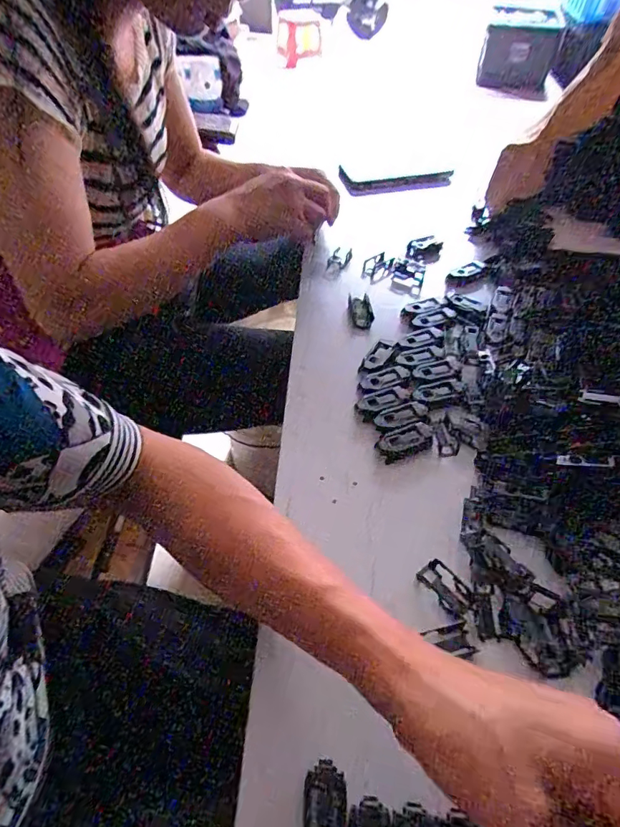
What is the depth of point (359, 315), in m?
0.522
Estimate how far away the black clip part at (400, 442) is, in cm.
40.0
